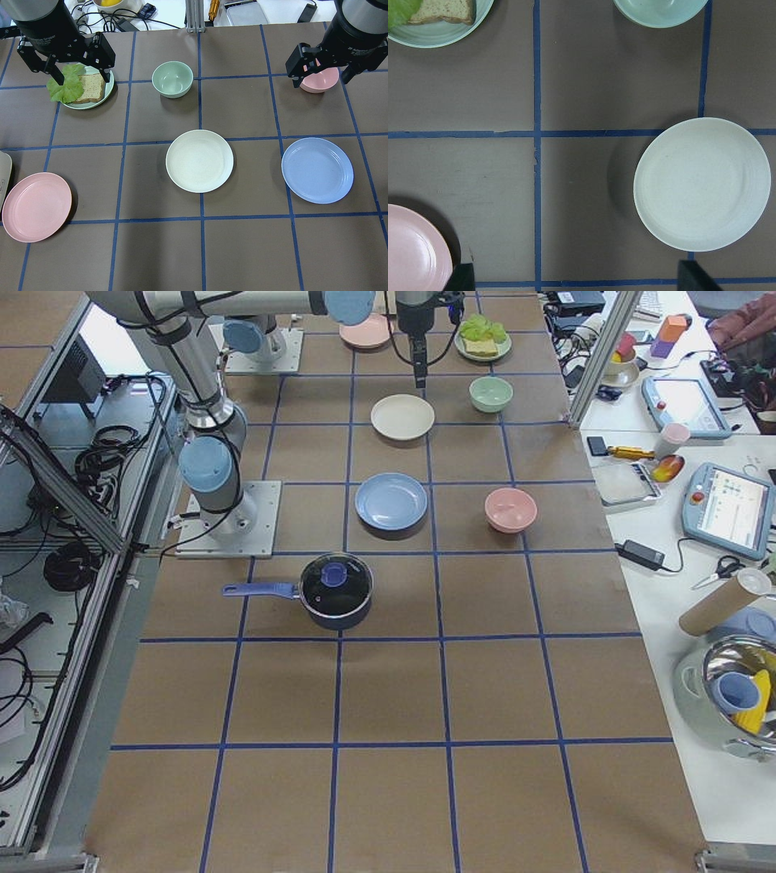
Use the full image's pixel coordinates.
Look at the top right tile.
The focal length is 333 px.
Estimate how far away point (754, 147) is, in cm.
48.0
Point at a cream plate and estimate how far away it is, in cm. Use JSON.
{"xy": [703, 184], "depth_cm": 50.5}
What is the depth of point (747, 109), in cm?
49.5
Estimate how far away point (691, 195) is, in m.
0.507
